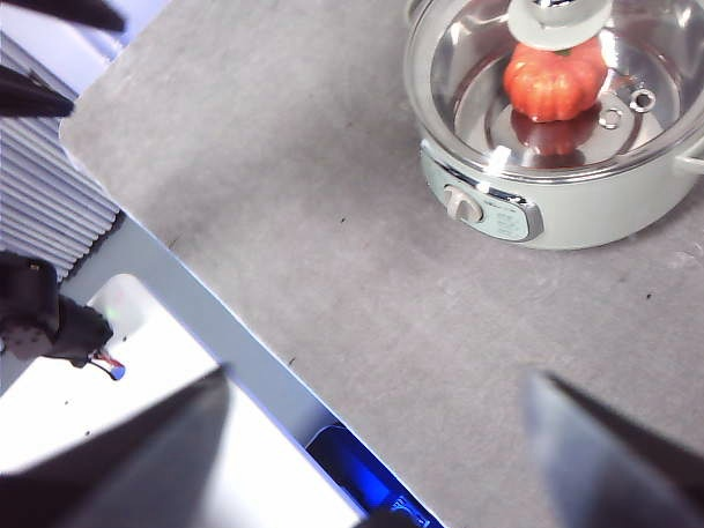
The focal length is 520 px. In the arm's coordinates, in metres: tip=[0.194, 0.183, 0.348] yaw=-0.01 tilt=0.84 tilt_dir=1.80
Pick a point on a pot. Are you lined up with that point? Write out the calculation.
Pot: pixel (554, 190)
Spot straight below the gripper: (477, 475)
Gap right in the image ≈ 0.075 m
Gap up in the image ≈ 0.176 m
Image right, in the arm's axes = (cos(yaw), sin(yaw)) = (cos(-0.01), sin(-0.01)) = (1.000, -0.010)
Image up, in the arm's axes = (-sin(yaw), cos(yaw)) = (0.010, 1.000)
Move = gap right × image right + gap up × image up = 0.075 × (1.000, -0.010) + 0.176 × (0.010, 1.000) = (0.077, 0.175) m
Target = tip + move = (0.194, 0.183) + (0.077, 0.175) = (0.271, 0.358) m
Length of the move = √(0.077² + 0.175²) = 0.191 m
Lined up (within 0.02 m)? 0.191 ≥ 0.02, so no
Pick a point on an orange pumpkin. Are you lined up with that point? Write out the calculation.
Orange pumpkin: pixel (554, 81)
Spot straight below the gripper: (477, 475)
Gap right in the image ≈ 0.091 m
Gap up in the image ≈ 0.292 m
Image right, in the arm's axes = (cos(yaw), sin(yaw)) = (cos(-0.01), sin(-0.01)) = (1.000, -0.010)
Image up, in the arm's axes = (-sin(yaw), cos(yaw)) = (0.010, 1.000)
Move = gap right × image right + gap up × image up = 0.091 × (1.000, -0.010) + 0.292 × (0.010, 1.000) = (0.094, 0.291) m
Target = tip + move = (0.194, 0.183) + (0.094, 0.291) = (0.288, 0.474) m
Length of the move = √(0.094² + 0.291²) = 0.306 m
Lined up (within 0.02 m)? 0.306 ≥ 0.02, so no
